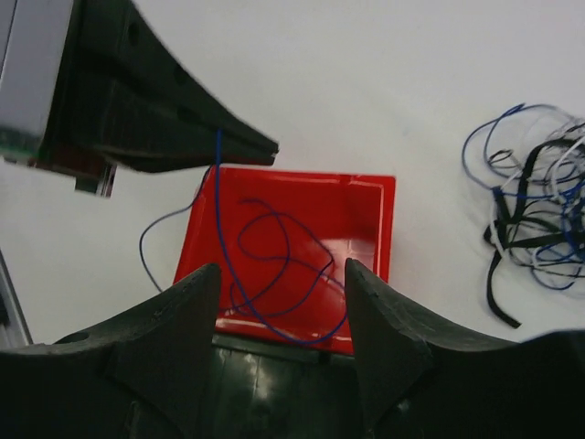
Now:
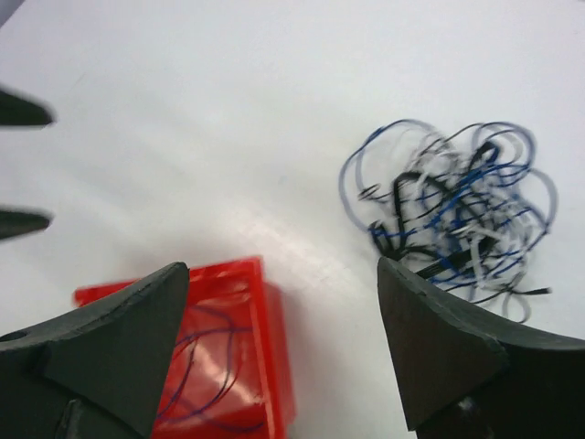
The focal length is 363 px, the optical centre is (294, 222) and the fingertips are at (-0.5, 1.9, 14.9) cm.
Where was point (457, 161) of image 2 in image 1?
out of view
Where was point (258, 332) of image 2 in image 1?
[380, 241]
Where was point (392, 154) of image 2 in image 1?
[525, 133]
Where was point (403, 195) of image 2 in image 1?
[542, 162]
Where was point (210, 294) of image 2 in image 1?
[338, 199]
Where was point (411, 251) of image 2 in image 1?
[526, 221]
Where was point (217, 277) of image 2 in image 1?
[349, 184]
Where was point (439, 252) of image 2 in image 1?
[559, 226]
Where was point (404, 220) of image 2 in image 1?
[529, 191]
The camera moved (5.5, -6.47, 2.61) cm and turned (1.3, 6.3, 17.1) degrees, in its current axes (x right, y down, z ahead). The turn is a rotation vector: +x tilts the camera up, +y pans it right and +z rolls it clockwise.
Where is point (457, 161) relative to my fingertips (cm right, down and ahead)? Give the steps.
In image 1: out of view, so can't triangulate
Estimated depth: about 30.2 cm
Right of the camera = (x - centre x) * depth / focal length = (457 - 294) * 30.2 / 363 = 13.6 cm
Down from the camera = (y - centre y) * depth / focal length = (161 - 222) * 30.2 / 363 = -5.1 cm
Offset = (right, down, depth) - fingertips = (13.6, -5.1, 30.2) - (-0.5, 1.9, 14.9) = (14.1, -7.0, 15.3) cm
Would the fingertips close on that exact spot? no
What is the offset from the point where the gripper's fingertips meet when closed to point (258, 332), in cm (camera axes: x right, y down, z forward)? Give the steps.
In image 1: (380, 241)
Lens distortion: small
Without the rotation = (380, 241) rotated by (-1.3, -6.3, -17.1) degrees = (342, 229)
Parallax in y = 229 - 332 = -103 px
Pixels from centre = 229 - 222 = 7 px
Depth = (focal length * move down - pixels from centre * move ahead) / parallax = (363 * (-6.47) - 7 * 2.61) / (-103) = (-2348.61 - 18.27) / (-103) = -2366.88 / (-103) = 23.0 cm
Right of the camera = (x - centre x) * depth / focal length = (258 - 294) * 23.0 / 363 = -2.3 cm
Down from the camera = (y - centre y) * depth / focal length = (332 - 222) * 23.0 / 363 = 7.0 cm
Offset = (right, down, depth) - fingertips = (-2.3, 7.0, 23.0) - (-0.5, 1.9, 14.9) = (-1.8, 5.1, 8.1) cm
Would the fingertips close on that exact spot? no
